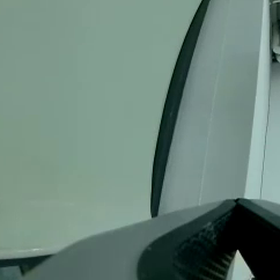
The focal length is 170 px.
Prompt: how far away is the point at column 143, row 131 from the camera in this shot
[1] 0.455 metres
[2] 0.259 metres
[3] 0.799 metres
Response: [1] 0.455 metres

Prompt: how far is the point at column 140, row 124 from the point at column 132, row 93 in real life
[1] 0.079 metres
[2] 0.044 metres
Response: [1] 0.079 metres

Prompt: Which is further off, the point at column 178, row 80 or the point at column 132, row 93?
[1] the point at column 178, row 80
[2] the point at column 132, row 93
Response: [1] the point at column 178, row 80

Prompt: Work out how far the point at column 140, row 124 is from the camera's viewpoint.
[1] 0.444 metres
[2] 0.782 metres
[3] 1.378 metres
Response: [1] 0.444 metres

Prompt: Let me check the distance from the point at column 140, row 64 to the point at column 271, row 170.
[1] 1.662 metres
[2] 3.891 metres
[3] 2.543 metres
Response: [1] 1.662 metres

